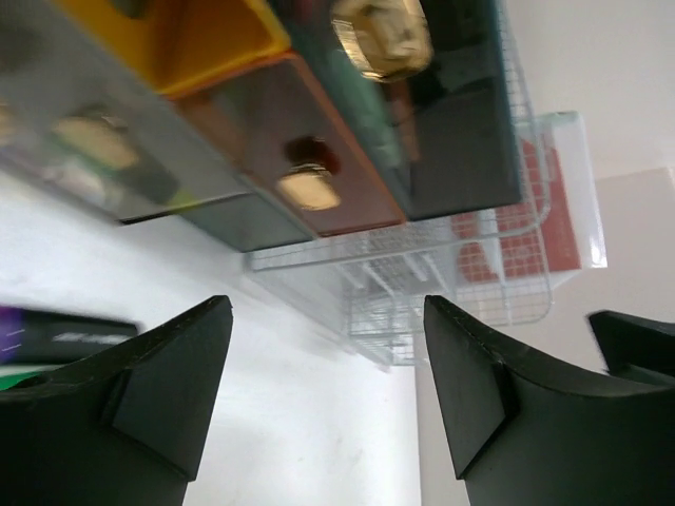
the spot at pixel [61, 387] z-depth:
6.9 cm
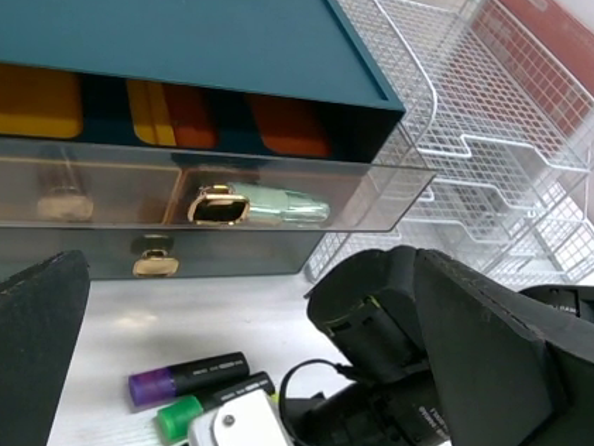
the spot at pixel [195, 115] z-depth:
45.7 cm
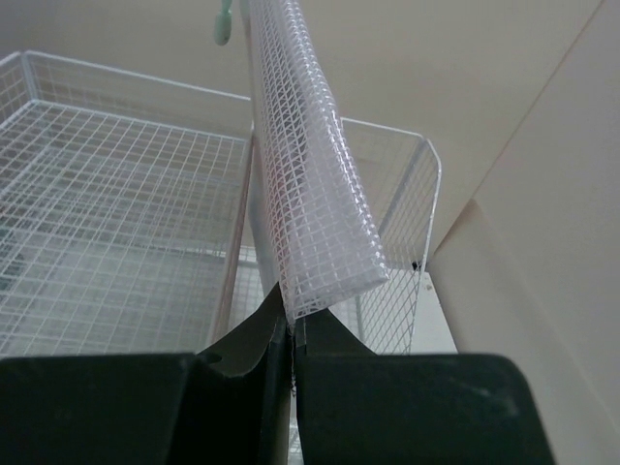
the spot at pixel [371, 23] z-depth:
37.9 cm
